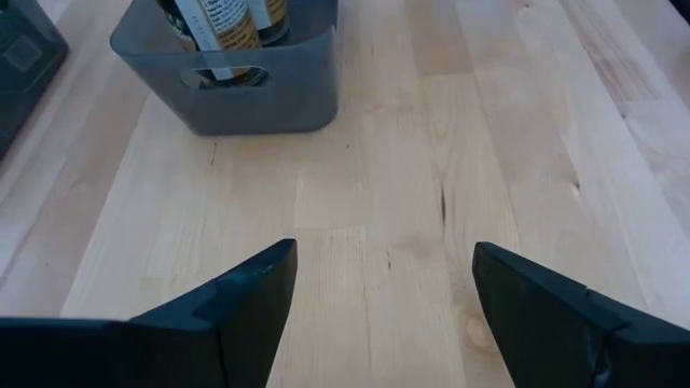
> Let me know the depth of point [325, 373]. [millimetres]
180 millimetres
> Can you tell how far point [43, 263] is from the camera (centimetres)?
22.5 centimetres
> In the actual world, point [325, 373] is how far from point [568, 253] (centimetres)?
15.4 centimetres
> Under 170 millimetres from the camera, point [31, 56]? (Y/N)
N
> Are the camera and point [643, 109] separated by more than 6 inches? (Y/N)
Y
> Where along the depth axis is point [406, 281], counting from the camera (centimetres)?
20.1 centimetres
